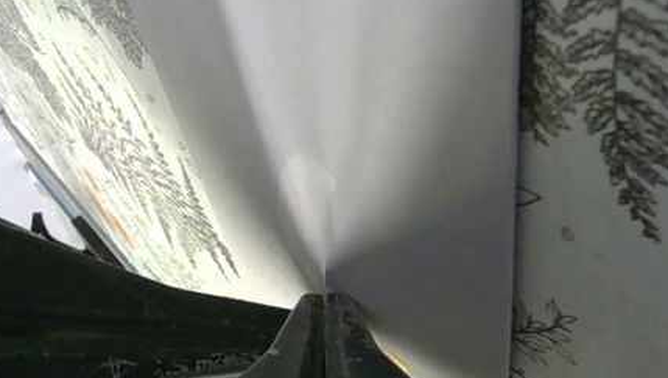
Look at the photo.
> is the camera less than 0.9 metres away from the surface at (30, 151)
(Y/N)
Y
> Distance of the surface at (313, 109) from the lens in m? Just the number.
0.111
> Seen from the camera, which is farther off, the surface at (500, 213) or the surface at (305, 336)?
surface at (305, 336)
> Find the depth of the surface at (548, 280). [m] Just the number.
0.086
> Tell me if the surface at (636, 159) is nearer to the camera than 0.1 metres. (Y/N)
Y
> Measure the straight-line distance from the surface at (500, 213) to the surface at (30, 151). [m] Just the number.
0.652
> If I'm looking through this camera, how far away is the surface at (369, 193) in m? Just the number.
0.112
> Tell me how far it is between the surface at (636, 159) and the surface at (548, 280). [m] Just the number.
0.026
